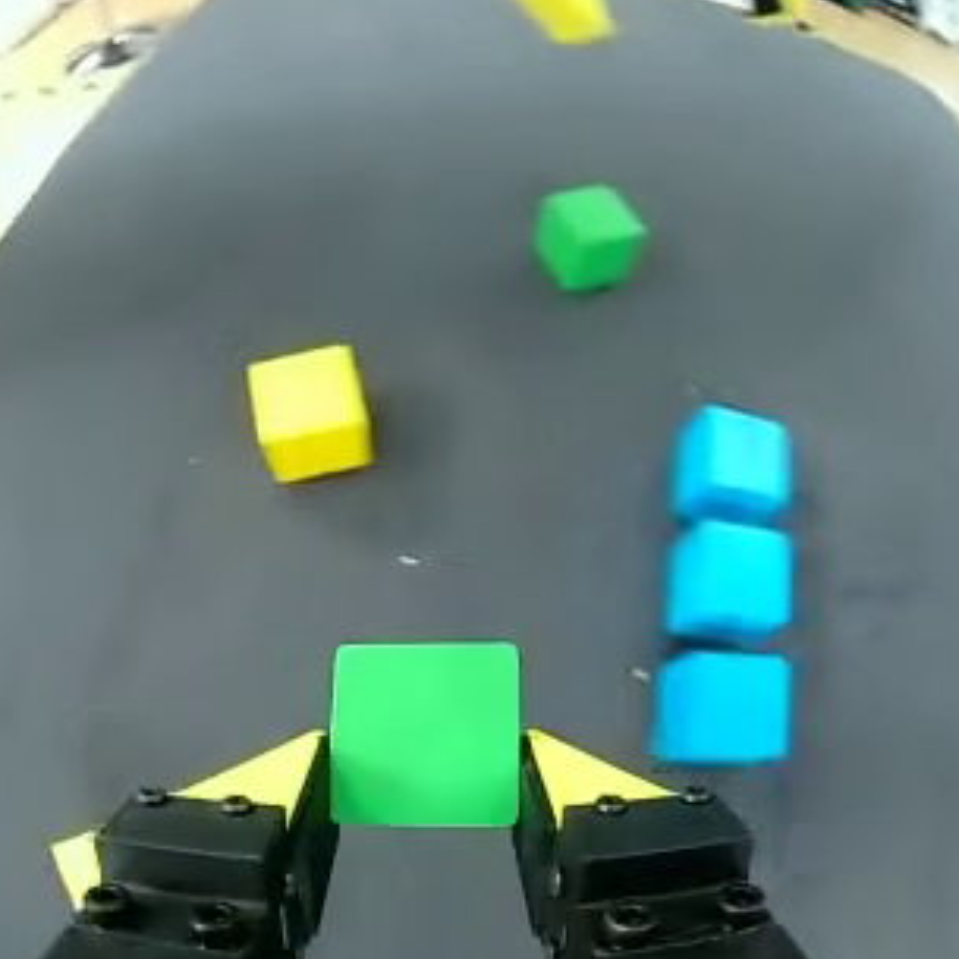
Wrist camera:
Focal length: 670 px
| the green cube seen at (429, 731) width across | 3.0 cm |
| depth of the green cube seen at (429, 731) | 9.9 cm |
